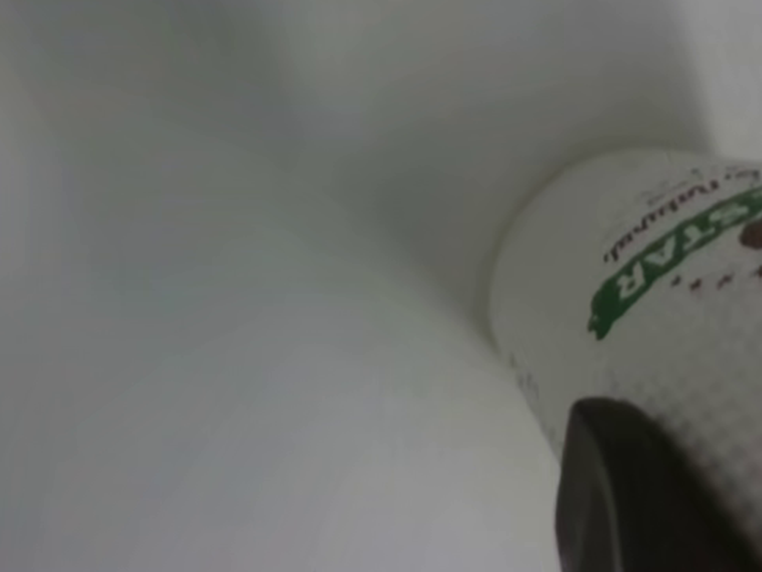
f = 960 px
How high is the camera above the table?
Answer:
About 0.210 m
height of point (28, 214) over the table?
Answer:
About 0.000 m
